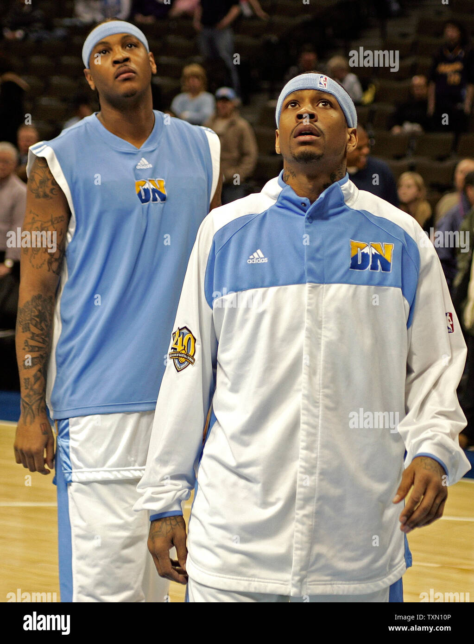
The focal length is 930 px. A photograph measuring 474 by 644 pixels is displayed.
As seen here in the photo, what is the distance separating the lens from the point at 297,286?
1926 mm

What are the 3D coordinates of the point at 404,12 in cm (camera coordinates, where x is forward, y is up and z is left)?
(1161, 388, -210)

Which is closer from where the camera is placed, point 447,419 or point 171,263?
point 447,419

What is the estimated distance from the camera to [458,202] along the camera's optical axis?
20.4 feet

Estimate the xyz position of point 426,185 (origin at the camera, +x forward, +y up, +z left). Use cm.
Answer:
(793, 117, -162)

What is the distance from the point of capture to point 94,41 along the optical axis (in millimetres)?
2578

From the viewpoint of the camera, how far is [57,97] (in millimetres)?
11078

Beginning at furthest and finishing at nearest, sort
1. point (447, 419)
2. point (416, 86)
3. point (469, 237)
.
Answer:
1. point (416, 86)
2. point (469, 237)
3. point (447, 419)

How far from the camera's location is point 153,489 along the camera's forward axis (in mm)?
1979

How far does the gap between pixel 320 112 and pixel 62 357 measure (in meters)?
1.00

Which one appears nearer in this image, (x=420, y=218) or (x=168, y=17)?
(x=420, y=218)

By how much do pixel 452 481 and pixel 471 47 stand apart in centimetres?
749

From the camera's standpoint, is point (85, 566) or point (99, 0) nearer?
point (85, 566)

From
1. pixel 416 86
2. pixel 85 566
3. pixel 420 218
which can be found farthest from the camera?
pixel 416 86

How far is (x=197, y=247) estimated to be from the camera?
80.3 inches

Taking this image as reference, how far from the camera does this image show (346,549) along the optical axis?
1.89 meters

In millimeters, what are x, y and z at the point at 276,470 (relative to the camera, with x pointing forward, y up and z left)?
(1885, -302, -80)

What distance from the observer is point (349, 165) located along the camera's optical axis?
5207 mm

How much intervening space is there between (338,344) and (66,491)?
965mm

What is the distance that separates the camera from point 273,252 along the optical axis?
197 cm

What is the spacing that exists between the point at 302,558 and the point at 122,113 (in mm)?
1340

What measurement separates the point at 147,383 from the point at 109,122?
735 mm

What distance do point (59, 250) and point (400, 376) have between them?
102 centimetres
